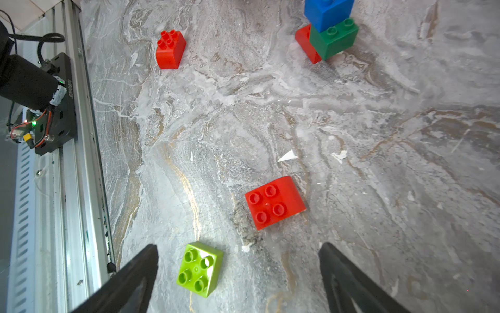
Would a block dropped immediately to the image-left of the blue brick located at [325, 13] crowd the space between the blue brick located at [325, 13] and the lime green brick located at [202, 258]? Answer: Yes.
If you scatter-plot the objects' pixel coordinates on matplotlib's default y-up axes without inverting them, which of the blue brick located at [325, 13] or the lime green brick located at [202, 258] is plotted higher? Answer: The lime green brick.
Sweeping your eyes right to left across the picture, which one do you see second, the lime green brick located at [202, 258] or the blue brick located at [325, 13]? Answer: The lime green brick.
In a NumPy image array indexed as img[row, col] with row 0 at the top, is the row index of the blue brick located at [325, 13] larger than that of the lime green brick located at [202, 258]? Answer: No.
